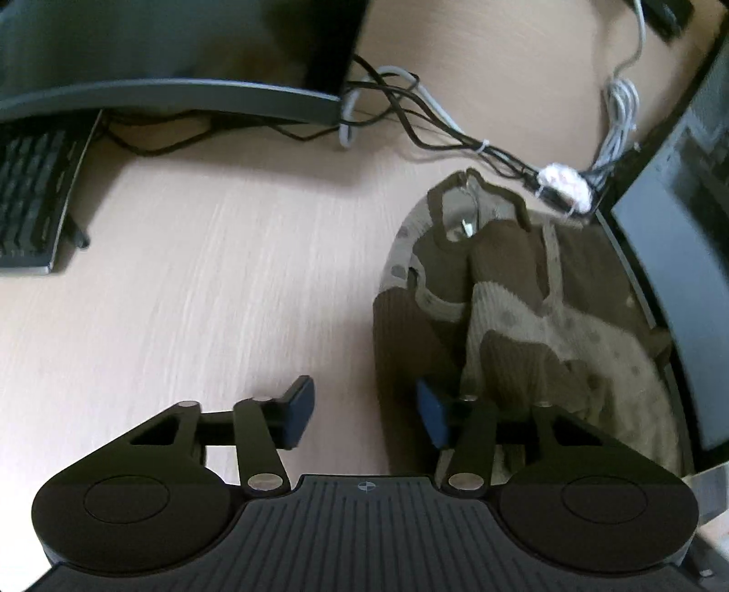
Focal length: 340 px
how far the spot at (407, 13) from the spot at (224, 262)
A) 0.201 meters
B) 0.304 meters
B) 0.304 meters
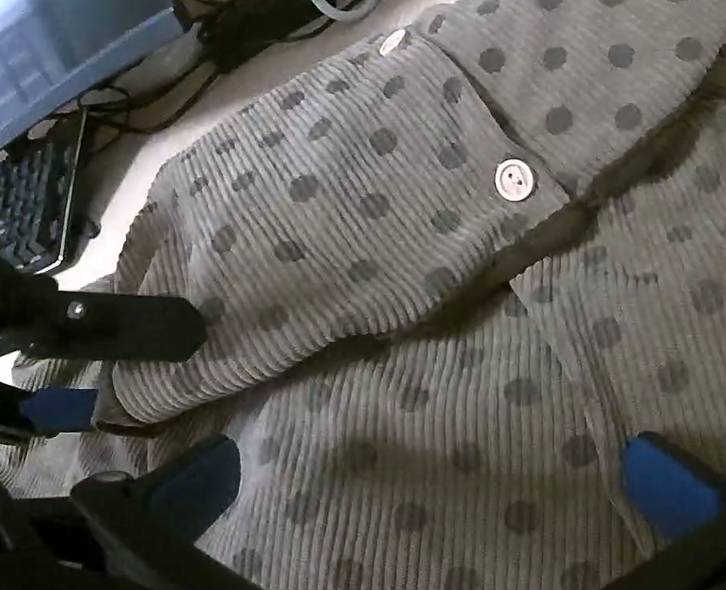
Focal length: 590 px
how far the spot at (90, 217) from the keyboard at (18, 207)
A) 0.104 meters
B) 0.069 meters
B) 0.069 meters
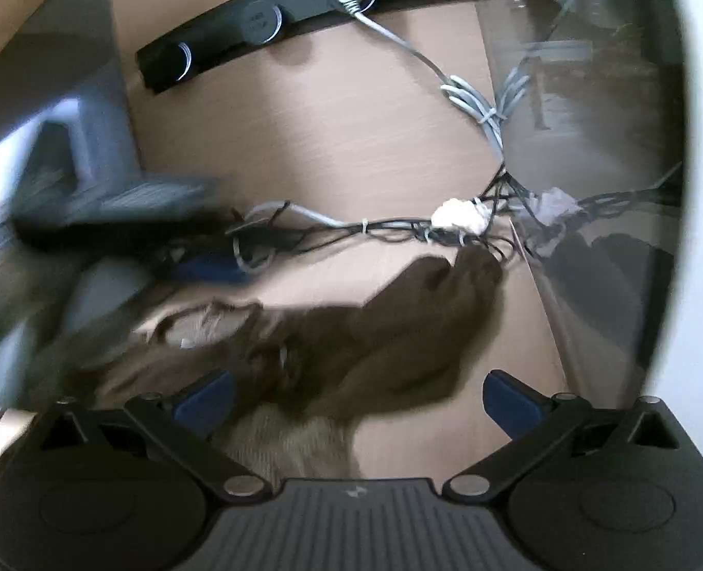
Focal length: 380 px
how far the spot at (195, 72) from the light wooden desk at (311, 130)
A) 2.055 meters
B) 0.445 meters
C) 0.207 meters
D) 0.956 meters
C) 0.207 meters
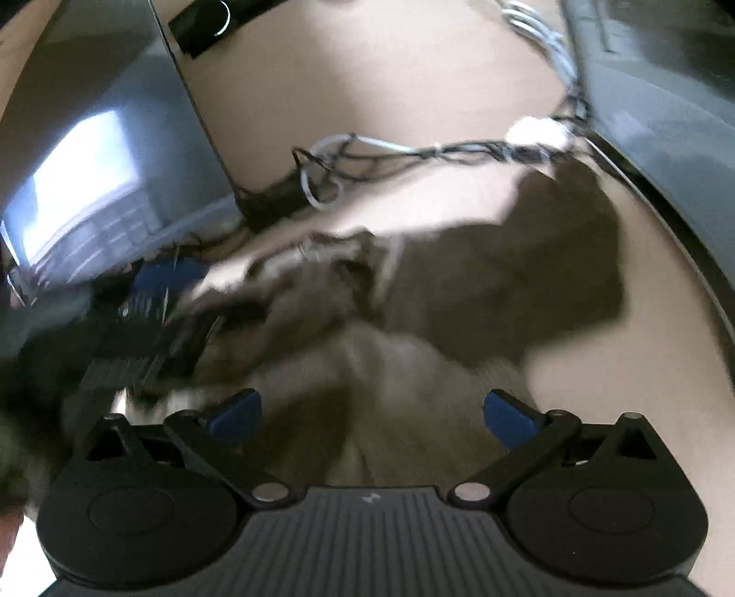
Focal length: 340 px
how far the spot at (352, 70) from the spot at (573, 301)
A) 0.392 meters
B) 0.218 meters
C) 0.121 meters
A) 0.392 meters
